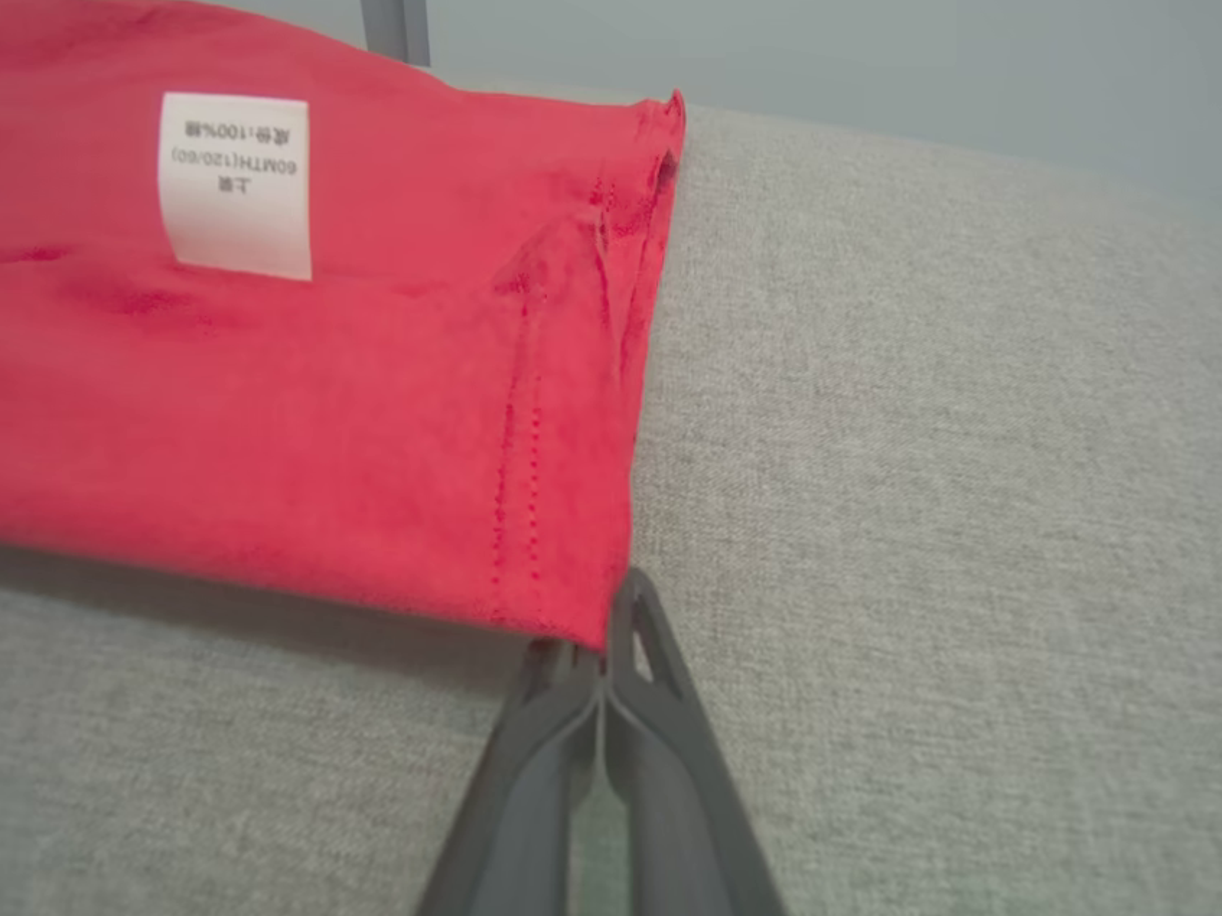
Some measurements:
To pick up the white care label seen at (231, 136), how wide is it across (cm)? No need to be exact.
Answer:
Just about 3 centimeters.
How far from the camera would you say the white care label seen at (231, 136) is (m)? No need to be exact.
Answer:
It's about 0.12 meters away.
